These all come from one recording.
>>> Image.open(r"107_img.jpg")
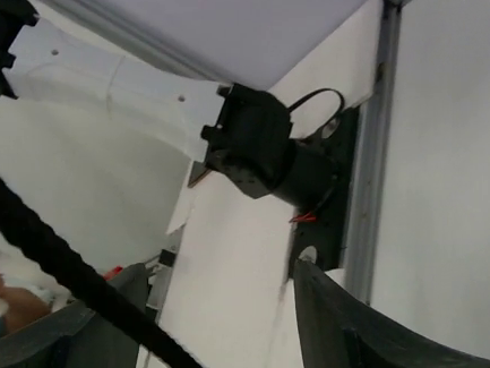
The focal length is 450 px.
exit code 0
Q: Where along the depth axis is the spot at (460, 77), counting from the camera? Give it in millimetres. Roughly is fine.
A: Approximately 390 mm.
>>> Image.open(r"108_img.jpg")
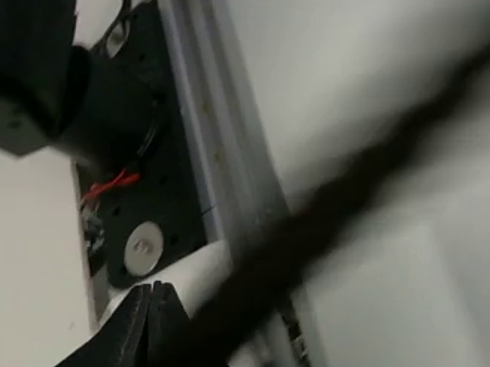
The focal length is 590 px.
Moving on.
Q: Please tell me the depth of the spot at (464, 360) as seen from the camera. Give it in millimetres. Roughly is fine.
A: Close to 214 mm.
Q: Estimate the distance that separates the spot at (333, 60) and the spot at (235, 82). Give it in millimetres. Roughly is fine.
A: Looks like 62 mm.
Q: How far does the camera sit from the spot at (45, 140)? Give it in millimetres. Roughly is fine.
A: Around 304 mm.
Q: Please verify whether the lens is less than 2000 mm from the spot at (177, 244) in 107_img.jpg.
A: Yes
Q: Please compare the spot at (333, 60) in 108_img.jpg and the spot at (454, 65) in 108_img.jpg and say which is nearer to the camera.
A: The spot at (454, 65) in 108_img.jpg, it seems.
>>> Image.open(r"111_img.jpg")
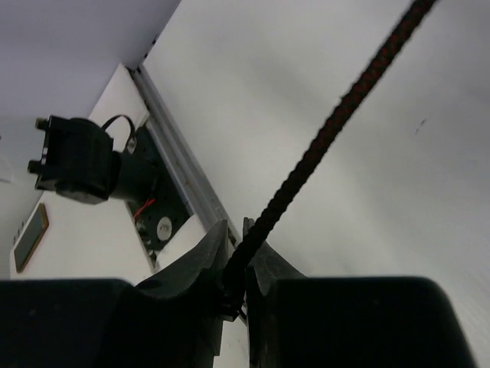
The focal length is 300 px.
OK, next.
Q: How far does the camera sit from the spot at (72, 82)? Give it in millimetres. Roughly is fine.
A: Its depth is about 560 mm.
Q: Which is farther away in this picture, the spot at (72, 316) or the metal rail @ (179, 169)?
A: the metal rail @ (179, 169)
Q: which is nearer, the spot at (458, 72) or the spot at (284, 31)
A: Closer: the spot at (458, 72)
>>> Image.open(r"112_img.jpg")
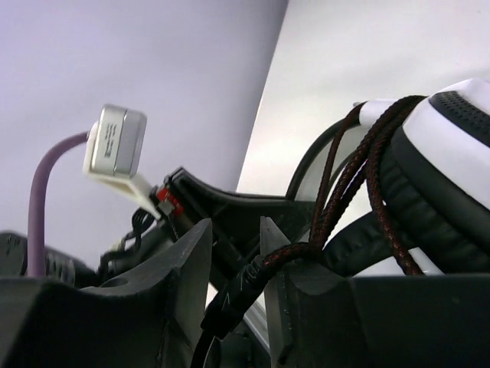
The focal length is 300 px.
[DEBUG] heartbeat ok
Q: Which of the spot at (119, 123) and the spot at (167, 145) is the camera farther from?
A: The more distant is the spot at (167, 145).
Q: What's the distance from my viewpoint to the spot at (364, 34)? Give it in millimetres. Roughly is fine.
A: Approximately 414 mm.
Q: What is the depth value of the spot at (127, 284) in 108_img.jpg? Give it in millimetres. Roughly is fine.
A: Roughly 331 mm from the viewpoint.
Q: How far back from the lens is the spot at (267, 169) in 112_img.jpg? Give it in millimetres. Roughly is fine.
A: Looks like 577 mm.
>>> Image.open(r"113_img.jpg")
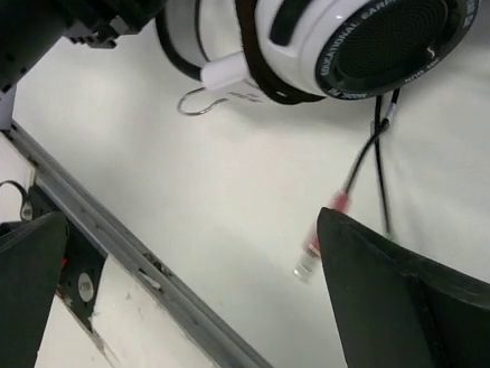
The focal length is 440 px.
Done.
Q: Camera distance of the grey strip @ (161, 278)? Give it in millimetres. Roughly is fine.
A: The depth is 373 mm.
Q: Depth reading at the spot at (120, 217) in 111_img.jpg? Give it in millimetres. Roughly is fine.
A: Looks like 479 mm.
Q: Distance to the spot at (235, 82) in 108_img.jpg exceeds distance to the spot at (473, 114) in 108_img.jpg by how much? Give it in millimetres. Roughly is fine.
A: I'd say 94 mm.
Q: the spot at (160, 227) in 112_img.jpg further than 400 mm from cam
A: No
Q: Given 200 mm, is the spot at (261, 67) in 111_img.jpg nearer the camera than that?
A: No
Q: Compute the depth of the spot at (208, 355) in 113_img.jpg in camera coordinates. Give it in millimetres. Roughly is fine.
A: Roughly 333 mm from the viewpoint.
